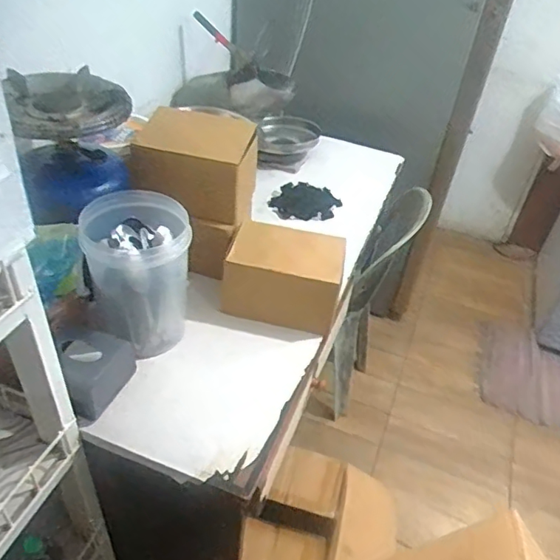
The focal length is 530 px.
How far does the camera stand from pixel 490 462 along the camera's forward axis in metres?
1.825

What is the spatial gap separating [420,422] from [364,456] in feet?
0.876

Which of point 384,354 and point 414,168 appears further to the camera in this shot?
point 384,354

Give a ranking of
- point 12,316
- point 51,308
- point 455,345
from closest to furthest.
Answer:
1. point 12,316
2. point 51,308
3. point 455,345

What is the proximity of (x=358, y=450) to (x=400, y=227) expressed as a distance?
727 mm

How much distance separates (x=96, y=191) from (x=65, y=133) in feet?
0.359

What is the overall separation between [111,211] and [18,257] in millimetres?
300

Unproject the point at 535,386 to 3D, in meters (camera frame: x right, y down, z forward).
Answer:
(0.976, 0.408, 2.044)

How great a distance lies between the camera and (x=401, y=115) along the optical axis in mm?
1626

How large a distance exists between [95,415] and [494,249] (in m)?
2.368

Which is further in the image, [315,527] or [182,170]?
[315,527]

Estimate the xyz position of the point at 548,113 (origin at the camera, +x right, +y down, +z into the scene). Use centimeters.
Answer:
(101.6, -63.0, 202.3)

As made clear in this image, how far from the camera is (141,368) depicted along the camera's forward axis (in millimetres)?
879

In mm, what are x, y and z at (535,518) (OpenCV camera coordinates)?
(727, 677, 1519)

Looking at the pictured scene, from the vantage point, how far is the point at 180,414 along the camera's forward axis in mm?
848

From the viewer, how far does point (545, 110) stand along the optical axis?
2.055m

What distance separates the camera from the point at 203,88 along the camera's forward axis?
54.64 inches

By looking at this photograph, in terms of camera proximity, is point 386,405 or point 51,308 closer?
point 51,308

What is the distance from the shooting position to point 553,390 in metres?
2.046

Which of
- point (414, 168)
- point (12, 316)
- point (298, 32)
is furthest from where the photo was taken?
point (414, 168)

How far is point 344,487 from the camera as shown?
1.195 meters

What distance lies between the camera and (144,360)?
891 mm

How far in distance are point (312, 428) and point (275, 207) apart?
0.799m
